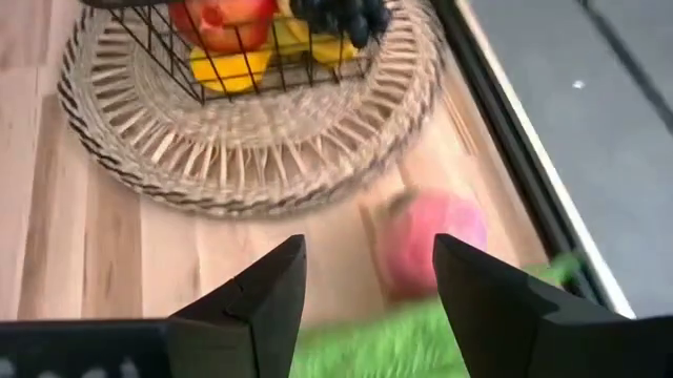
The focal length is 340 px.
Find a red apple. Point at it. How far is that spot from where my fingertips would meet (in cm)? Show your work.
Where the fingertips would meet: at (376, 246), depth ≈ 10.9 cm
Red apple: at (221, 16), depth ≈ 22.4 cm
Ahead = object depth − fingertip depth = 22.4 − 10.9 = 11.5 cm
Right of the fingertips ≈ -9.1 cm
Down from the fingertips ≈ -13.3 cm
Straight-line distance = √(ahead² + right² + down²) = √(11.5² + (-9.1)² + (-13.3)²) = 19.8 cm
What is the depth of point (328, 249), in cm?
26.9
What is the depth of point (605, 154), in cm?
128.3
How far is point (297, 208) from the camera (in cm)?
27.9
